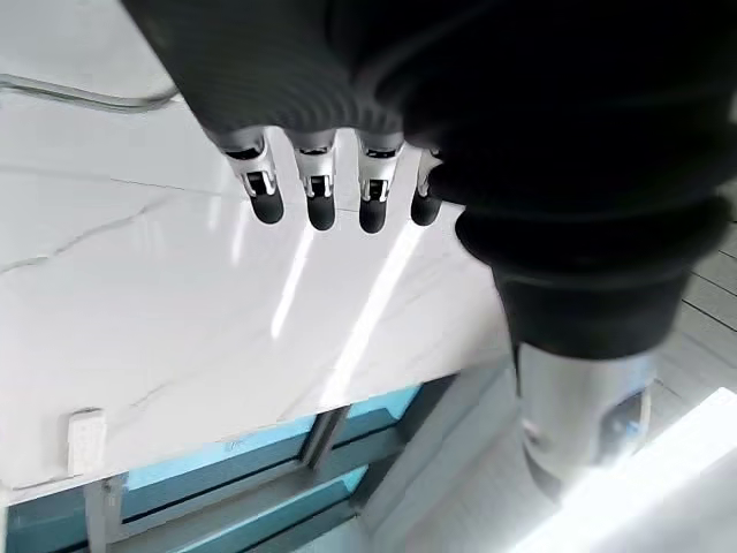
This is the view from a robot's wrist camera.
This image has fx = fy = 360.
From this vantage point, how far off is point (191,361)? Reply in plain English. I'd say 33.2 in.
Work out how far point (571,489) is from the camera's viewpoint. Reply in plain English. 3.4 in from the camera.
Determine whether point (595,466) is positioned farther from the camera than point (81,88). Answer yes or no. no
